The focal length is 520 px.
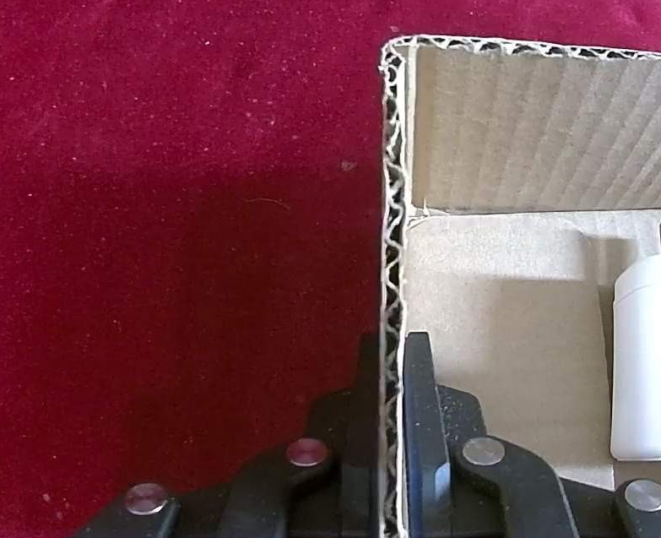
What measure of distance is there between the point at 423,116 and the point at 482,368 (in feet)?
0.25

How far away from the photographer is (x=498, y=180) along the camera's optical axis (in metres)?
0.15

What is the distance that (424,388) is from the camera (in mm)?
91

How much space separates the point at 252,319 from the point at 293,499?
0.11 meters

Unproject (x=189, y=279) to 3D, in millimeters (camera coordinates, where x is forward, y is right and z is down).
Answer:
(194, -54, 5)

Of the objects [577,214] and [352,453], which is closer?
[352,453]

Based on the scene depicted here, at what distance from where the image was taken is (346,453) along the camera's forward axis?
82mm

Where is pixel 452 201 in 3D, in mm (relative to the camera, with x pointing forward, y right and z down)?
(163, 39, -22)

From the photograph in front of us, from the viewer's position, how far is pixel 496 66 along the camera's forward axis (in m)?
0.11

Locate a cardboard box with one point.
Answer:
(394, 172)

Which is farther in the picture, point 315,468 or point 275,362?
point 275,362

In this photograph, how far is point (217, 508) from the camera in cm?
7.4

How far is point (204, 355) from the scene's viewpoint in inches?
7.19

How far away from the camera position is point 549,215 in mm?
161

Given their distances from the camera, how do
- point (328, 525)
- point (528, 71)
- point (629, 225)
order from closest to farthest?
point (328, 525)
point (528, 71)
point (629, 225)

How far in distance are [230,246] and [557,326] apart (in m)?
0.12

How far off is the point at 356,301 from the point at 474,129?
74mm

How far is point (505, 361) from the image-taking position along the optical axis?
14.7cm
